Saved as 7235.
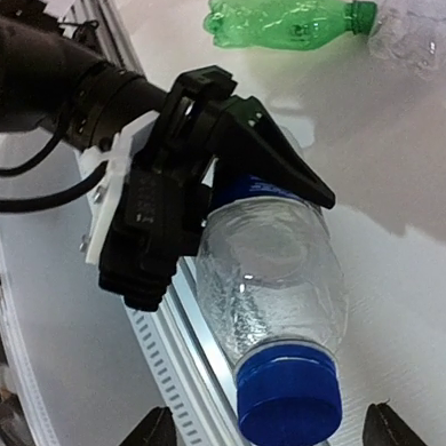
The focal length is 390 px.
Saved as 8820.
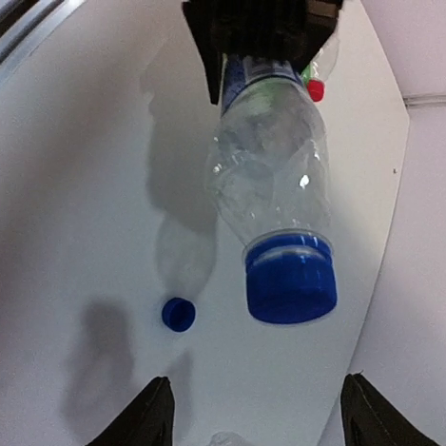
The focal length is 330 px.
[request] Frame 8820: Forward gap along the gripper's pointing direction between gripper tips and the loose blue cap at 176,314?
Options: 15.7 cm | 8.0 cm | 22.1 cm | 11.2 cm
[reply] 15.7 cm
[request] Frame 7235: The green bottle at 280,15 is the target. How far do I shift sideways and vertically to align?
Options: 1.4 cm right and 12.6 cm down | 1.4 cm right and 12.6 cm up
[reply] 1.4 cm right and 12.6 cm up
